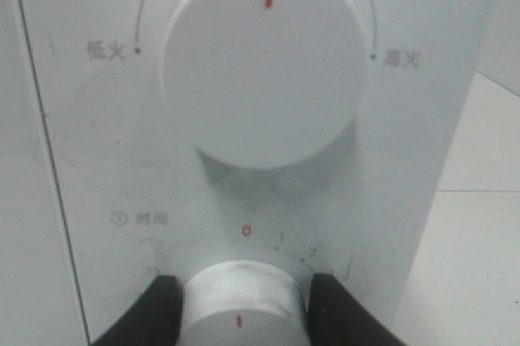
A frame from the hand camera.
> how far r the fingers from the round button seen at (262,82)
6.7 cm
